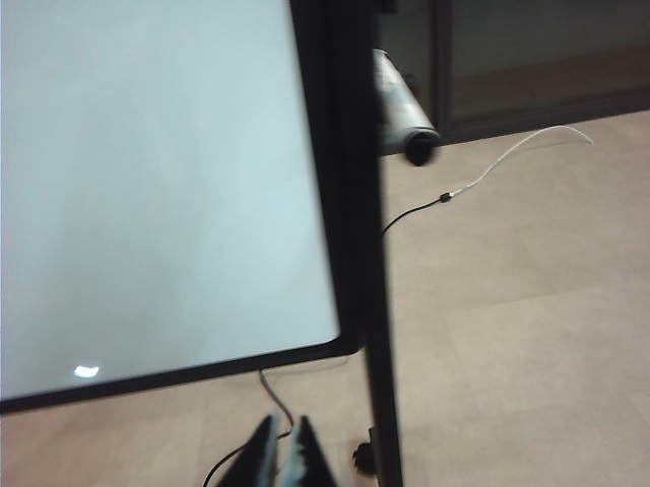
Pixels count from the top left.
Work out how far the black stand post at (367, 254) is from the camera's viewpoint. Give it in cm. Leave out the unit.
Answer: 28.0
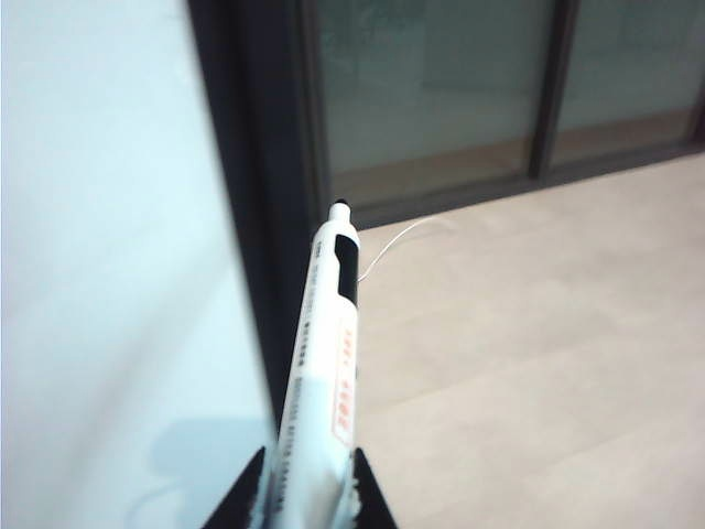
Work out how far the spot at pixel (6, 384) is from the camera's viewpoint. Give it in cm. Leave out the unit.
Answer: 23.3
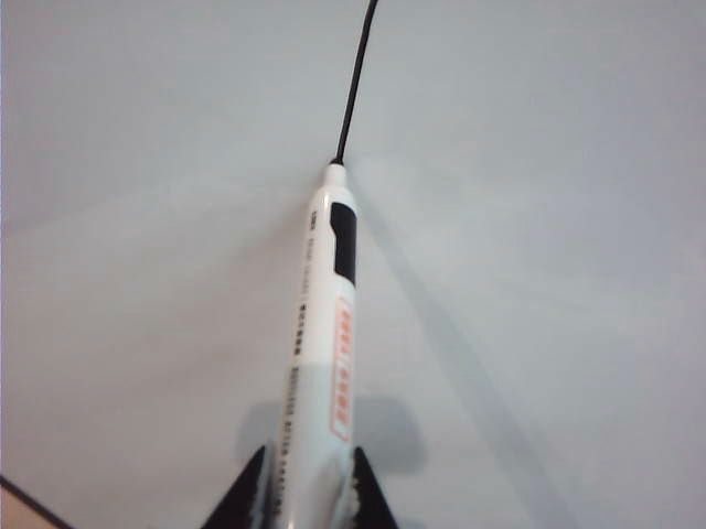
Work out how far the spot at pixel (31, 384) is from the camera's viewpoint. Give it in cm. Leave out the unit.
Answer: 32.9
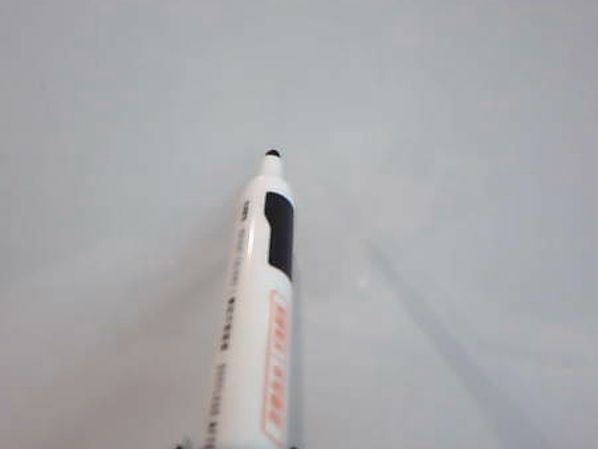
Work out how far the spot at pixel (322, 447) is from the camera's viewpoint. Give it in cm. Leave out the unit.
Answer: 22.3
